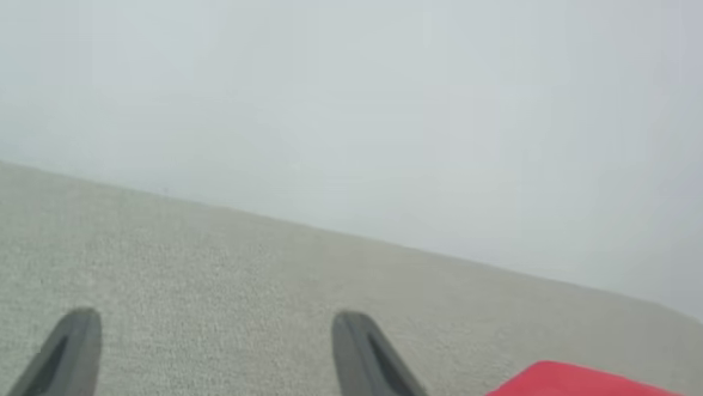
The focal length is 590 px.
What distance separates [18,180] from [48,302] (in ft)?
0.462

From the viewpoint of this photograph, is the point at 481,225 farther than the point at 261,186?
Yes

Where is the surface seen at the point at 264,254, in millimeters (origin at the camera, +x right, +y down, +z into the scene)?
(-58, 37, 400)

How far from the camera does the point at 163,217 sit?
1.285 feet

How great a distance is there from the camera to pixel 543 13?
699 millimetres

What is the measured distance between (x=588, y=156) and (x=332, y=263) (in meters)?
0.482

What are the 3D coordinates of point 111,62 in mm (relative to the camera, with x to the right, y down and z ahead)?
(-226, -133, 546)

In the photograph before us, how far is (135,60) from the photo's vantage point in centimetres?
55.4

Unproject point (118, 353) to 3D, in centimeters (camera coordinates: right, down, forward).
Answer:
(-10.5, 7.0, 24.6)

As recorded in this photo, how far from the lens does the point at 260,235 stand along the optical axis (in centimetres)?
42.9

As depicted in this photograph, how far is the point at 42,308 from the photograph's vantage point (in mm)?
249

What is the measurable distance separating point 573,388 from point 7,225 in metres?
0.297

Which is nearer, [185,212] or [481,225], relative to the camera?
[185,212]

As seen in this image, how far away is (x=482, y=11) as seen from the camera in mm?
672

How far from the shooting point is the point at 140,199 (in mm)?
409

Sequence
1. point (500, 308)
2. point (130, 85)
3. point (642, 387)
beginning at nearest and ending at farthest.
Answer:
1. point (642, 387)
2. point (500, 308)
3. point (130, 85)

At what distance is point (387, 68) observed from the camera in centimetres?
66.0

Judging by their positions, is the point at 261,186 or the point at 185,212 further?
the point at 261,186

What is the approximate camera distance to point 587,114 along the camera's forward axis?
2.550 feet

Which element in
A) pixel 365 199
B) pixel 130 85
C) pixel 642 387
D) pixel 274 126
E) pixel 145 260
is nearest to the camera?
pixel 642 387

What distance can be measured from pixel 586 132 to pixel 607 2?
5.62 inches

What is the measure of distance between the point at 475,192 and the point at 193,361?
555 millimetres

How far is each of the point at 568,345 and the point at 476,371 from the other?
129 mm
